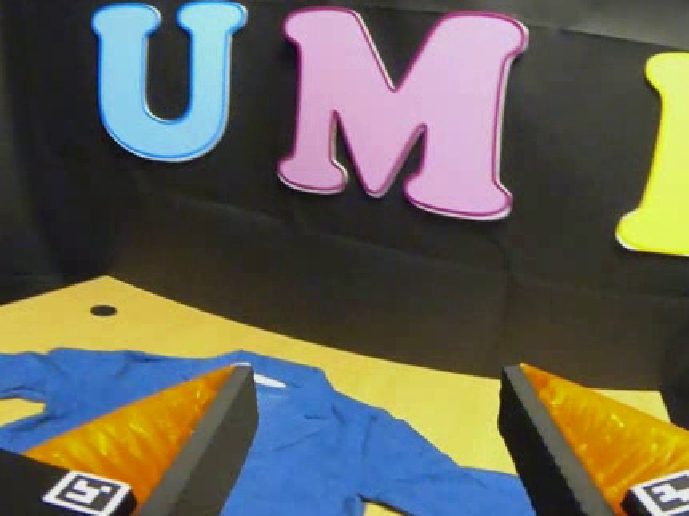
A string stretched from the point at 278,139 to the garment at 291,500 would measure 0.580 m.
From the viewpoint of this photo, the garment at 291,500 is 0.501 m away.
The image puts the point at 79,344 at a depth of 0.782 m.
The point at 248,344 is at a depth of 0.886 m.
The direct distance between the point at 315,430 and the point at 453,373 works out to 0.312 m.
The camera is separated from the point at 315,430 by 0.640 m.
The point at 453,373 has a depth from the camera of 0.860 m.
